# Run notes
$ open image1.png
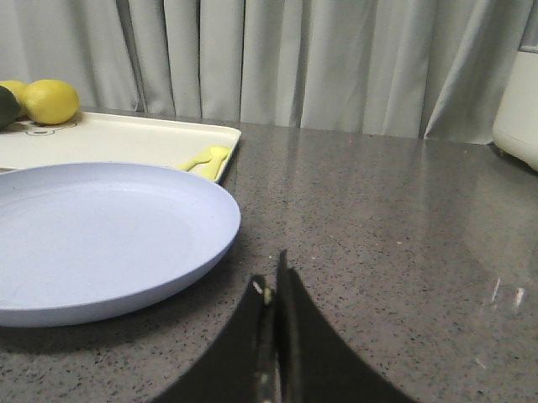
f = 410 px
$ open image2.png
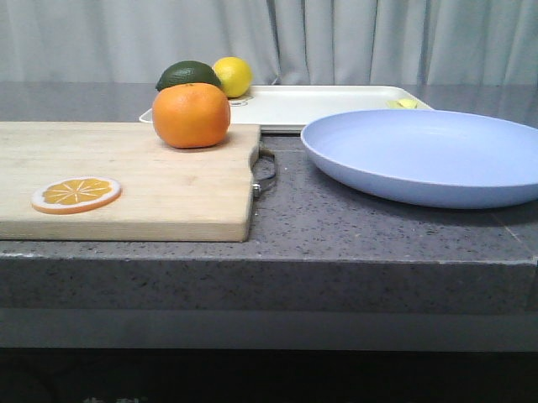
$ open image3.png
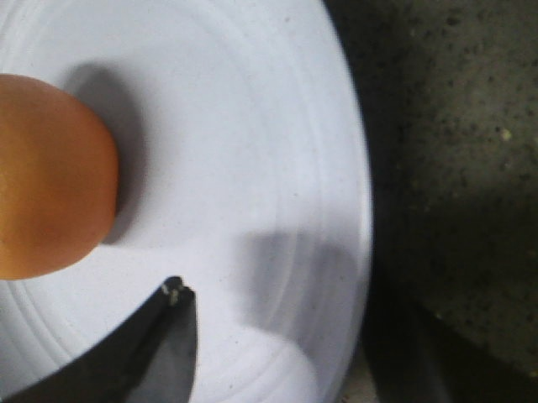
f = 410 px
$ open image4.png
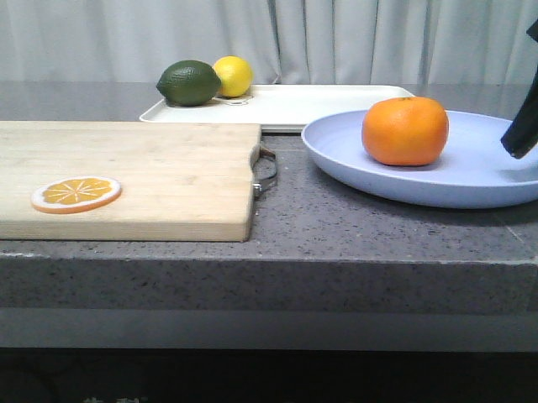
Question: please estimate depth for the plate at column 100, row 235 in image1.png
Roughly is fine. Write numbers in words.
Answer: Three hundred thirty-four millimetres.

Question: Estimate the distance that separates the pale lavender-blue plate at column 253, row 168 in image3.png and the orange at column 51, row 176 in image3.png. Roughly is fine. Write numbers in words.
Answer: Sixty-five millimetres.

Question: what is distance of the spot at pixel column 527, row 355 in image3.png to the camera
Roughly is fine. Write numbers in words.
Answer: One hundred thirteen millimetres.

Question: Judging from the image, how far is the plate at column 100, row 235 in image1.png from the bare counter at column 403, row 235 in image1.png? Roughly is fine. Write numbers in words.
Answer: Two hundred sixty-five millimetres.

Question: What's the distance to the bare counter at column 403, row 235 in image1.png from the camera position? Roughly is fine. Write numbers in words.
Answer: Three hundred eighty-five millimetres.

